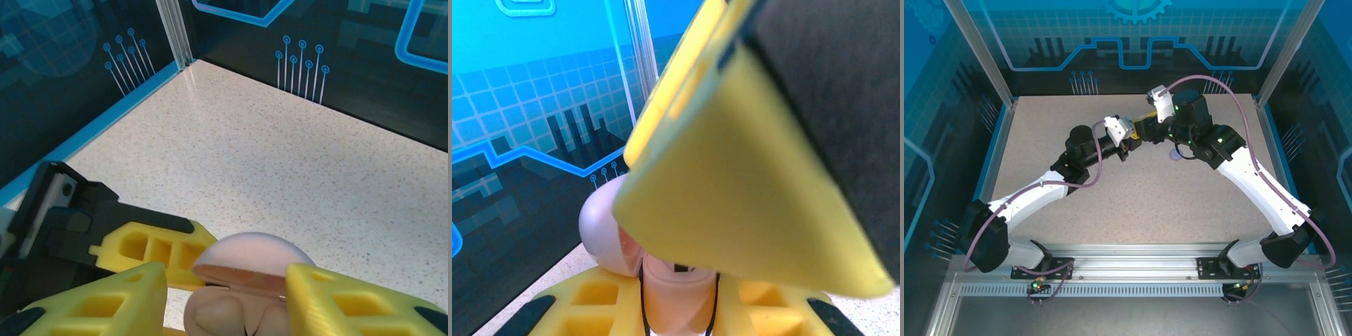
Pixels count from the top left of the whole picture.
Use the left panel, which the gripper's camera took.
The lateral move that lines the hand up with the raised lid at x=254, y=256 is 9 mm to the right.
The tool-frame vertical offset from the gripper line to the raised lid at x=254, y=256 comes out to 6 mm up.
